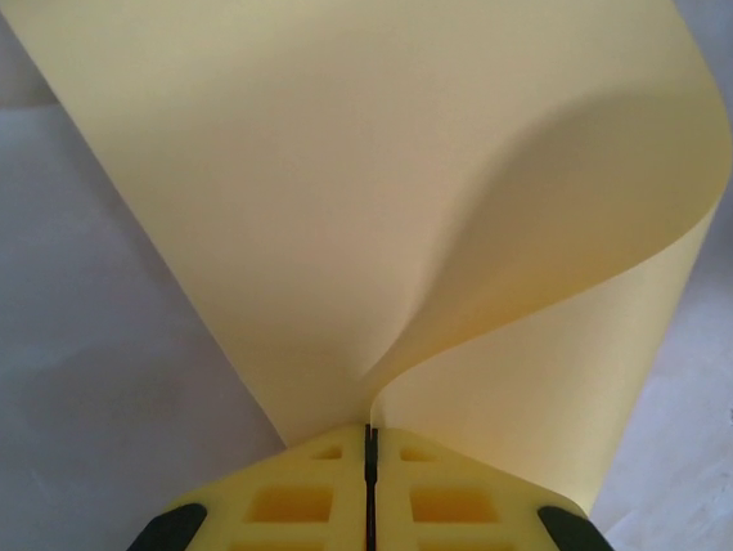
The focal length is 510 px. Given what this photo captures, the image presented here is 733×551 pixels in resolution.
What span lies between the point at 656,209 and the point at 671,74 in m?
0.026

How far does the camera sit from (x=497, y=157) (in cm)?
9.1

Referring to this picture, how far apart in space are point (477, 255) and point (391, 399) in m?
0.031

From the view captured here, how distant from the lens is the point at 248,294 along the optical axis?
8.2cm

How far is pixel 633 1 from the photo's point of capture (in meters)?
0.091

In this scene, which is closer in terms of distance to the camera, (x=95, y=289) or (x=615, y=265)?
(x=95, y=289)

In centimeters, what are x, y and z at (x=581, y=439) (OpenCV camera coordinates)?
(4.8, 3.6, 11.1)

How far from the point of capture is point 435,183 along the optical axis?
8.8cm

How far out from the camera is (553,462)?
0.110 m

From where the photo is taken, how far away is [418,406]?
0.096 meters

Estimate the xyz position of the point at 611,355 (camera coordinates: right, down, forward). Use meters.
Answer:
(0.053, 0.017, 0.109)

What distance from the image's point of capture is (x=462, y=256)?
9.3cm

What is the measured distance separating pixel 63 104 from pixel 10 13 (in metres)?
0.012

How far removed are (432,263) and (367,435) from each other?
0.032 m

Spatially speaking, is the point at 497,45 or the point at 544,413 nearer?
the point at 497,45

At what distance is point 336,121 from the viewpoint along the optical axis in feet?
0.263

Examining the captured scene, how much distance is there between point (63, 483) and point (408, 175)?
74mm

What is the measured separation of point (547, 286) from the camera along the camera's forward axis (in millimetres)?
100

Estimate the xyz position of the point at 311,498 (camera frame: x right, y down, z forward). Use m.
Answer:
(-0.008, 0.032, 0.072)
